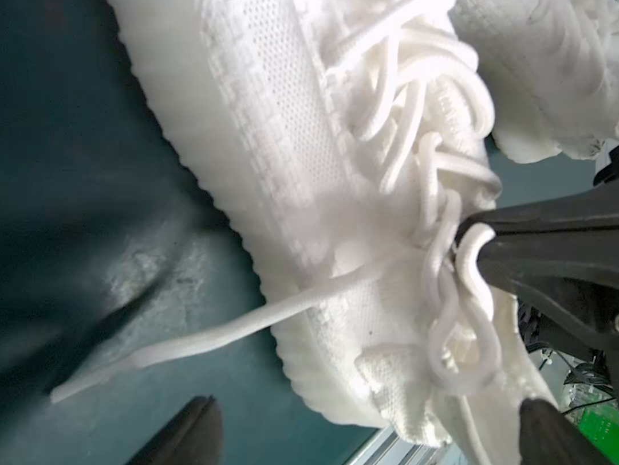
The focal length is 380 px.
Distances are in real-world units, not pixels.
spatial distance point (377, 290) to point (75, 274):
0.08 metres
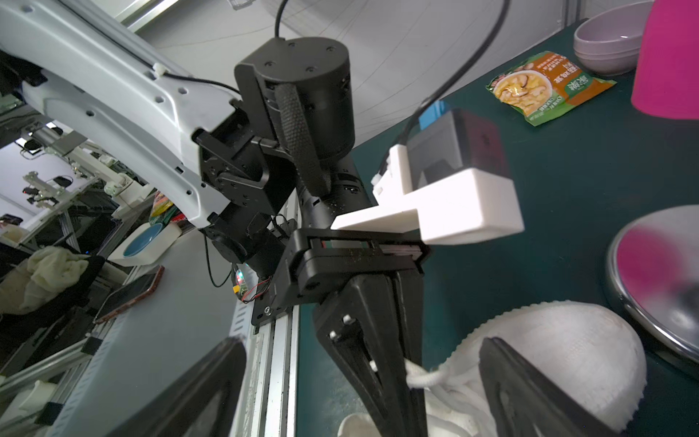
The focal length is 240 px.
spatial distance point (514, 342) to point (226, 295):
0.46 metres
